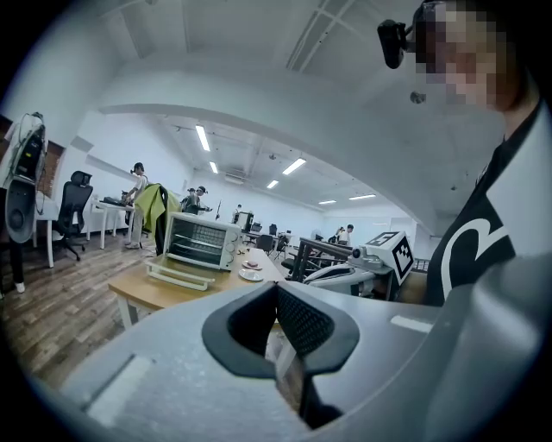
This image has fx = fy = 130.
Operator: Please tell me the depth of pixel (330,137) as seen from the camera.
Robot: Roughly 150.2 cm
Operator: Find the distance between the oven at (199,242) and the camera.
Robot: Roughly 73.2 cm
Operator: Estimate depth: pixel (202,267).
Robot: Roughly 70.9 cm
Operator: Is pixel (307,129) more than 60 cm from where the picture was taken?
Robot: Yep
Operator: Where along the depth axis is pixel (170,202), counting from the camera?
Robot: Roughly 86.0 cm
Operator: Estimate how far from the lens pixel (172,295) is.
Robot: Roughly 37.0 cm
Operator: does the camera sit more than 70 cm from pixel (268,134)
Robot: Yep
